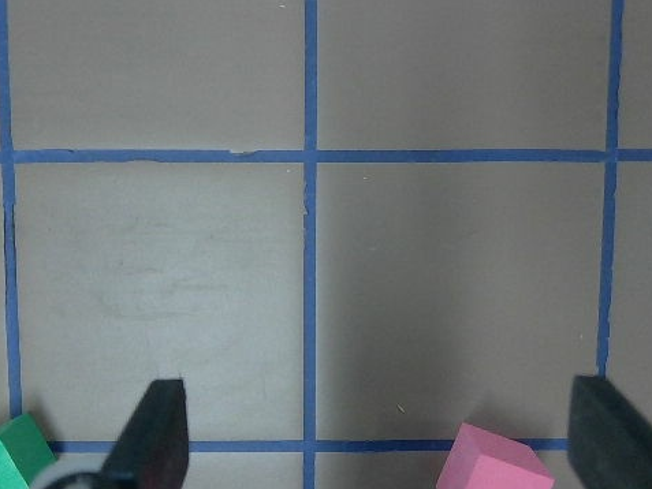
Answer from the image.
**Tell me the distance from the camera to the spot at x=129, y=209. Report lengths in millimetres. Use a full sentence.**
The distance from the camera to the spot at x=129, y=209 is 508 mm.

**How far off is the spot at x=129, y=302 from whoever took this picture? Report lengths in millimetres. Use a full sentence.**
The spot at x=129, y=302 has a depth from the camera of 516 mm.

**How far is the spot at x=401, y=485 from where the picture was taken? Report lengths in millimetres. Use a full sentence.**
The distance between the camera and the spot at x=401, y=485 comes out to 532 mm.

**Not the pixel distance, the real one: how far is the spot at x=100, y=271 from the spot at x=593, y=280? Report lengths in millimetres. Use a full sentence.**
The straight-line distance between the spot at x=100, y=271 and the spot at x=593, y=280 is 397 mm.

